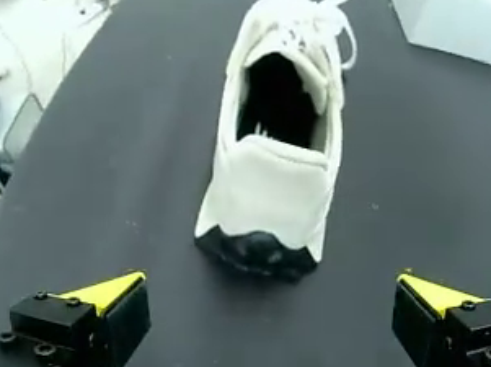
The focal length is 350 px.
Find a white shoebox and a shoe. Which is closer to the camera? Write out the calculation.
White shoebox: pixel (464, 2), depth ≈ 34.6 cm
Shoe: pixel (279, 129), depth ≈ 25.1 cm
Comparison: 25.1 < 34.6
Closer to the camera: shoe
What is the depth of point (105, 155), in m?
0.28
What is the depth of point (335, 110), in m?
0.21
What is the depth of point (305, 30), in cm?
23.3
